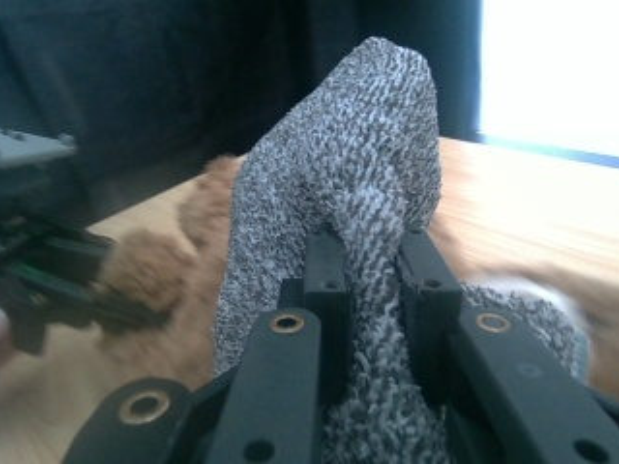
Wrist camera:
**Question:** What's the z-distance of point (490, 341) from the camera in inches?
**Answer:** 2.6 in

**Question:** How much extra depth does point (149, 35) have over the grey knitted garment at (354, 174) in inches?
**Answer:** 39.6 in

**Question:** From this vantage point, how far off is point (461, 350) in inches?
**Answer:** 2.7 in

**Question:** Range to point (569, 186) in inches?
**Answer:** 15.7 in

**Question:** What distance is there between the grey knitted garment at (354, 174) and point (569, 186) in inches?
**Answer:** 15.4 in

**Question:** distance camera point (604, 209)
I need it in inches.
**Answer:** 14.0 in

